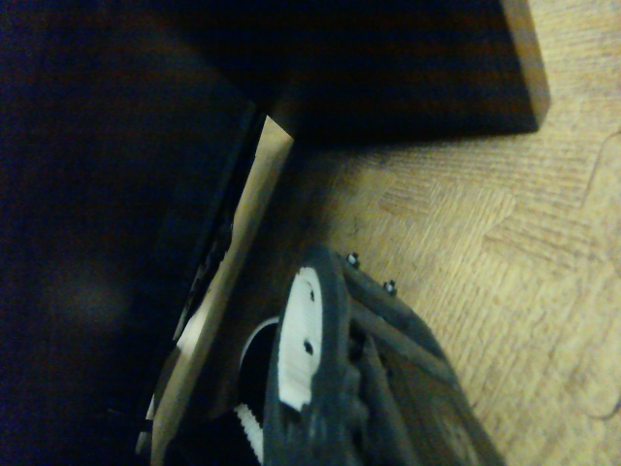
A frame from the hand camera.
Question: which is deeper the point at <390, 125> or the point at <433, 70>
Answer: Farther: the point at <390, 125>

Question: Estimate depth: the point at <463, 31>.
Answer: Roughly 7.5 centimetres from the viewpoint.

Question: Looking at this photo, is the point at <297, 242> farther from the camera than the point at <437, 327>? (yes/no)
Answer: Yes.

